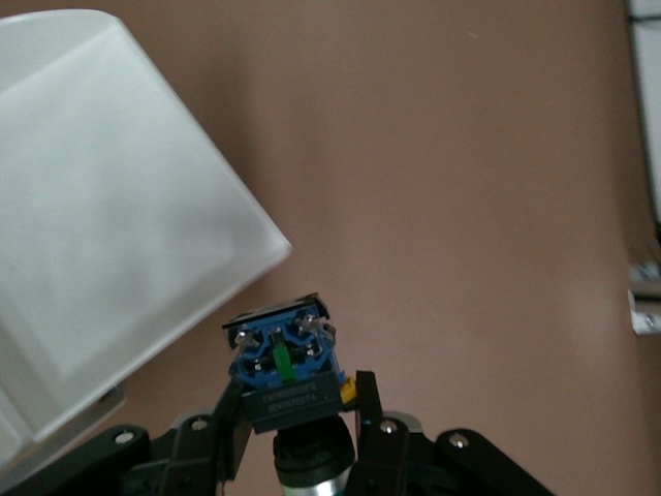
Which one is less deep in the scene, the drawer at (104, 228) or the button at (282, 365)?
the button
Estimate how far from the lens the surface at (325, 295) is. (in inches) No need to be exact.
17 in
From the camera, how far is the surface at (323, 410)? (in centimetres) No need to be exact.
14 cm
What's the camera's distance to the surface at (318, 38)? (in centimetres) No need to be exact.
45 cm
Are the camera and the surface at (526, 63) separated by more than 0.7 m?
no
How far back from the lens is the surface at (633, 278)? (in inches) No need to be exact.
18 in
